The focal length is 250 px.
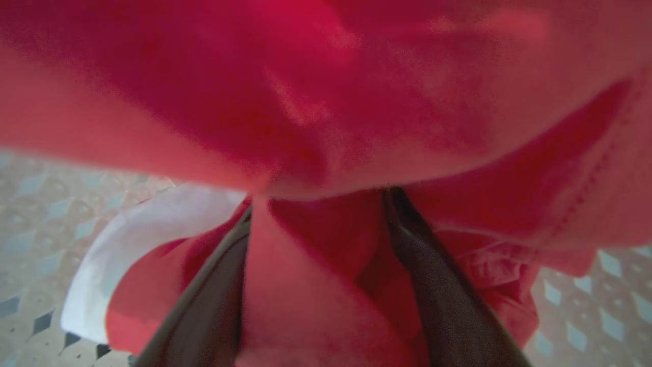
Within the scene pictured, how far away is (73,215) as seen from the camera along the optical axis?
20.1cm
